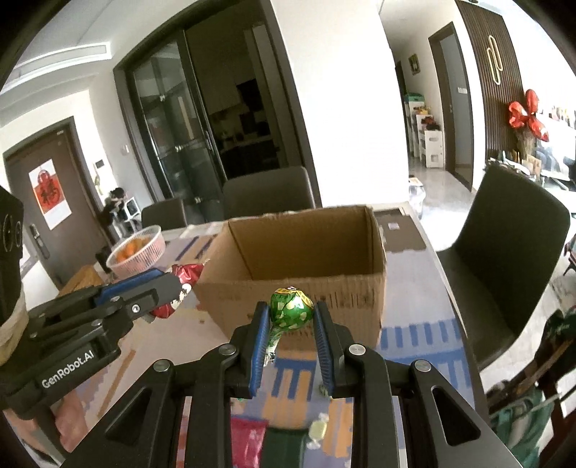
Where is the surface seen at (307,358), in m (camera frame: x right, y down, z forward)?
(0.023, 0.158, 0.289)

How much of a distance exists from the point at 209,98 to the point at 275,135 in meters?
2.428

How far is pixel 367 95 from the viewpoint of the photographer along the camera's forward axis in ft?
3.259

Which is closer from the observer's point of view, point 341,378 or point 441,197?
point 341,378

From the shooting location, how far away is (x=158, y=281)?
0.115 m

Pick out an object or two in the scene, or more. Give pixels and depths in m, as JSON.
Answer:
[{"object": "green foil lollipop", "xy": [291, 312], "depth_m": 0.112}]

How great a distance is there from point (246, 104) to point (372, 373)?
373.9 cm

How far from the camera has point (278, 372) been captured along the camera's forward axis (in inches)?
11.03

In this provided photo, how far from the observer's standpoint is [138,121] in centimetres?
142.7

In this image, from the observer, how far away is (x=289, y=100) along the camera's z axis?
112.4cm

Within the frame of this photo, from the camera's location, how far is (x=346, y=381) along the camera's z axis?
66 mm

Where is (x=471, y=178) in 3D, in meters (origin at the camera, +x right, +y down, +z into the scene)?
(2.149, -0.830, 1.914)

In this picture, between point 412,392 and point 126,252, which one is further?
point 126,252

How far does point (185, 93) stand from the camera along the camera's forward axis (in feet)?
4.135

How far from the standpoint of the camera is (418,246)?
0.424 meters

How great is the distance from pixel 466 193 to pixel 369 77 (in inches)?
76.78

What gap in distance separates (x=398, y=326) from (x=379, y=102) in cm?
123.4

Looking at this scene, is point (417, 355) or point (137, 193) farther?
point (137, 193)
